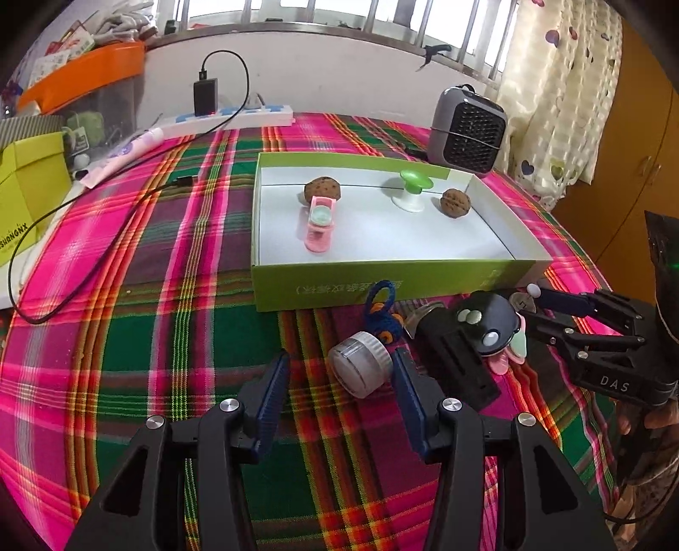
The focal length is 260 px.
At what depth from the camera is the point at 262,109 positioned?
357 millimetres

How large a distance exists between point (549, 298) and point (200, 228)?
0.296m

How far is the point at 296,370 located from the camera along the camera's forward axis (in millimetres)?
125

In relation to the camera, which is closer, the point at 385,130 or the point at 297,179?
the point at 297,179

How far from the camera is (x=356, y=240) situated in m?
0.194

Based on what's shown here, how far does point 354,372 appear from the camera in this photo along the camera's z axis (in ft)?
0.350

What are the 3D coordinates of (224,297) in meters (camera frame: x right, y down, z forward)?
(-0.068, 0.005, 0.145)

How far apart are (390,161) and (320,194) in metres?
0.091

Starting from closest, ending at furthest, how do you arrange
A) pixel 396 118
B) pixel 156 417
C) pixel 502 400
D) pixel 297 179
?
pixel 156 417 < pixel 502 400 < pixel 297 179 < pixel 396 118

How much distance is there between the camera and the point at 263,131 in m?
0.343

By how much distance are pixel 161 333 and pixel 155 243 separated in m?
0.083

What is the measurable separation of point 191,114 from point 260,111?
0.135 meters

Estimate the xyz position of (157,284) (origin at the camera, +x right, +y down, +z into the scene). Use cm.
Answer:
(-11.9, -0.2, 14.1)

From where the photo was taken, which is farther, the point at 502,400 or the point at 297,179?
the point at 297,179

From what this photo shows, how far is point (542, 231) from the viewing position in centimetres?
28.8

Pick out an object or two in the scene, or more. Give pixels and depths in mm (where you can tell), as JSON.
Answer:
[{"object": "power strip", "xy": [228, 115], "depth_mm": 328}, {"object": "grey cap", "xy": [360, 369], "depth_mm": 106}, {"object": "shallow green box", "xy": [381, 289], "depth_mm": 137}, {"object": "green-topped white knob", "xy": [413, 186], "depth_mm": 218}, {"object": "pink clip", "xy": [319, 224], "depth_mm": 164}, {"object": "black cable", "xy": [112, 244]}]

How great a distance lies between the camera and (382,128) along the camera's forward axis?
45.1cm

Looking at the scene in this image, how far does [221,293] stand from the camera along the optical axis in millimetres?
146
